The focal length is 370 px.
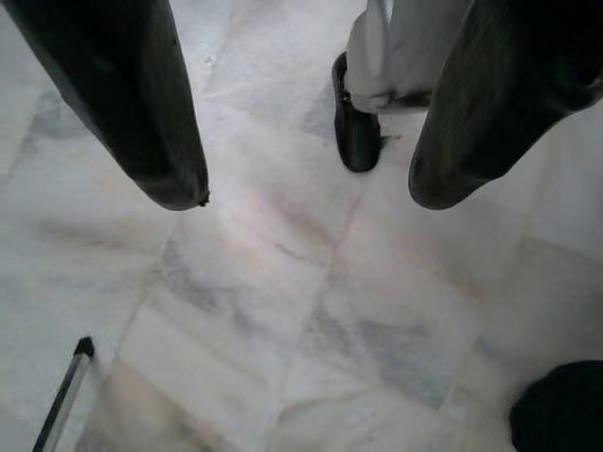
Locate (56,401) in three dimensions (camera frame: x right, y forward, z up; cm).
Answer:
(-37.3, 56.5, -25.8)

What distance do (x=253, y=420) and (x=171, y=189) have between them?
0.65 metres

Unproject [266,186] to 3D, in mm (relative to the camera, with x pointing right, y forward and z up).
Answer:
(-60, 622, 73)

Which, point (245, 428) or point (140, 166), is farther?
point (245, 428)

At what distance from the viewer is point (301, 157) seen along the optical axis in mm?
614

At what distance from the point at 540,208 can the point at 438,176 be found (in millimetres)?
603

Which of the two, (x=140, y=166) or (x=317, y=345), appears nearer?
(x=140, y=166)

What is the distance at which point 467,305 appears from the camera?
1.982ft

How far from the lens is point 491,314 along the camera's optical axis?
603 millimetres

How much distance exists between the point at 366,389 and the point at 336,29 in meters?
0.58

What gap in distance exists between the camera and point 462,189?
0.09 metres

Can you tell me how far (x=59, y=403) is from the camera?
0.56m

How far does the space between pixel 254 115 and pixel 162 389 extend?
49.3 cm

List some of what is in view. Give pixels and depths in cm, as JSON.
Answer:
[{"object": "marble floor", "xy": [283, 311], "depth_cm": 62.8}]

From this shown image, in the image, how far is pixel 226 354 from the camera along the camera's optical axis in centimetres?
63.8

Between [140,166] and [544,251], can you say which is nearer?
[140,166]

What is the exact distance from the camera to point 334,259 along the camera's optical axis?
0.62 m

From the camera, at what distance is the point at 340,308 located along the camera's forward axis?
24.43 inches
